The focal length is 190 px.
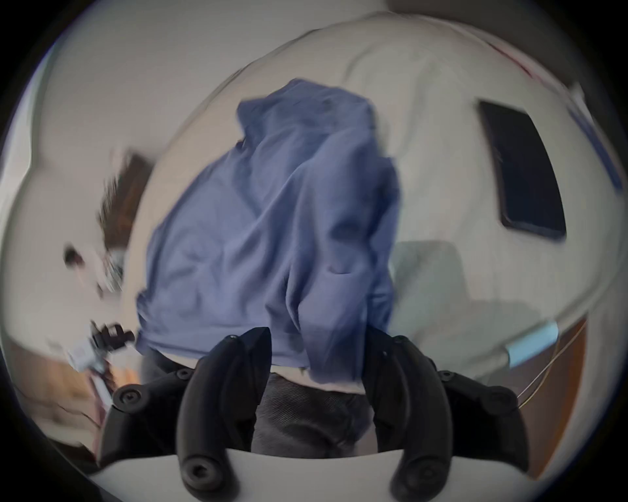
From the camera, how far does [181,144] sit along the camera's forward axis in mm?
620

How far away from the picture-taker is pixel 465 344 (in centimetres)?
8.7

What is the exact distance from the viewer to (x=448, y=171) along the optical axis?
11.3 cm

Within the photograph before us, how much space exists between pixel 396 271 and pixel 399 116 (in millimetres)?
155

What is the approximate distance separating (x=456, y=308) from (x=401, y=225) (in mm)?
71

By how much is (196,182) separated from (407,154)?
0.35 m

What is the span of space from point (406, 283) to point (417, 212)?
0.05 meters

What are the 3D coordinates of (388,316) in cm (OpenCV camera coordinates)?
(5.0, 4.4, 11.5)

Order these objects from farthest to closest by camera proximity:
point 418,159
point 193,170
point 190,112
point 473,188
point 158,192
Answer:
point 190,112 > point 158,192 > point 193,170 > point 418,159 > point 473,188

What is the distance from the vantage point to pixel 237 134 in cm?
29.0

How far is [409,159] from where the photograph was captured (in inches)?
5.09

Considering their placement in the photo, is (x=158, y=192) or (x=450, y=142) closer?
(x=450, y=142)

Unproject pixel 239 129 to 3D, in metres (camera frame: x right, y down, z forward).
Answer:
(-0.146, -0.239, 0.295)

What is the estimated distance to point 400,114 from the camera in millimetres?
142

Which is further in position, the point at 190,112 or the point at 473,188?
the point at 190,112

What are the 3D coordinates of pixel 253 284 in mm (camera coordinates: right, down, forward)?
(-53, 29, 156)

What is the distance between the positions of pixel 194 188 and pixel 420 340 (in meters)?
0.40

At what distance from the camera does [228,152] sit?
28.0 centimetres

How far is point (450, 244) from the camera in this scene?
105 millimetres

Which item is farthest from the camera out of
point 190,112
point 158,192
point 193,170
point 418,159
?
point 190,112

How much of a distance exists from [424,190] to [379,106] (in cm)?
12.2

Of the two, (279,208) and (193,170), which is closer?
(279,208)

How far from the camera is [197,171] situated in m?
0.34
